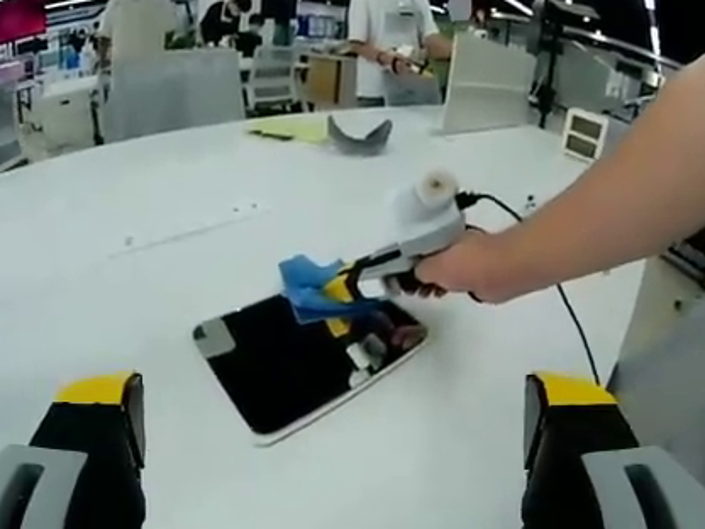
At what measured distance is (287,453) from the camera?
0.924 feet

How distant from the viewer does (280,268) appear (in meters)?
0.446

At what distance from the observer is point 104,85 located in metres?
1.908

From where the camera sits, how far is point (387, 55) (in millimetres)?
1402

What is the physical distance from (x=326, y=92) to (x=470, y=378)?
4822mm

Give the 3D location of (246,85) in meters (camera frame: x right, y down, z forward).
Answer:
(-0.885, -1.494, 2.670)

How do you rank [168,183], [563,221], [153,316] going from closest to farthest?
[563,221]
[153,316]
[168,183]

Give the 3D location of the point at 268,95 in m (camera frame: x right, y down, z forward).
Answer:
(-0.730, -1.473, 2.856)

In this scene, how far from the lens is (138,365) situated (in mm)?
323

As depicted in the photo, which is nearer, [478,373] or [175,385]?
[175,385]

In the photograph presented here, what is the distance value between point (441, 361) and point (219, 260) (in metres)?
0.326

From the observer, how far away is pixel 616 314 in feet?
1.544

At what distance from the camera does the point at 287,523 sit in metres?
0.229

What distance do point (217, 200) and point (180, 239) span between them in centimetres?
14.2

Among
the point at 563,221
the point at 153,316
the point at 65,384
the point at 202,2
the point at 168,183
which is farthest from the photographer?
the point at 202,2

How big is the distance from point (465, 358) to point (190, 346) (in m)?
0.306

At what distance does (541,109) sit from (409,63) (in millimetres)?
1104

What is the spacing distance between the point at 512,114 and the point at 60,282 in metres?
1.772

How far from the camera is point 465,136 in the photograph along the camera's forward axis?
3.990ft

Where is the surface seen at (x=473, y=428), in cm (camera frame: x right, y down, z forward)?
(12.1, 16.5, 31.9)

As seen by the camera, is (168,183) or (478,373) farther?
(168,183)

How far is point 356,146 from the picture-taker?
2.969ft

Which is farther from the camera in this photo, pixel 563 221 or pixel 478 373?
pixel 478 373
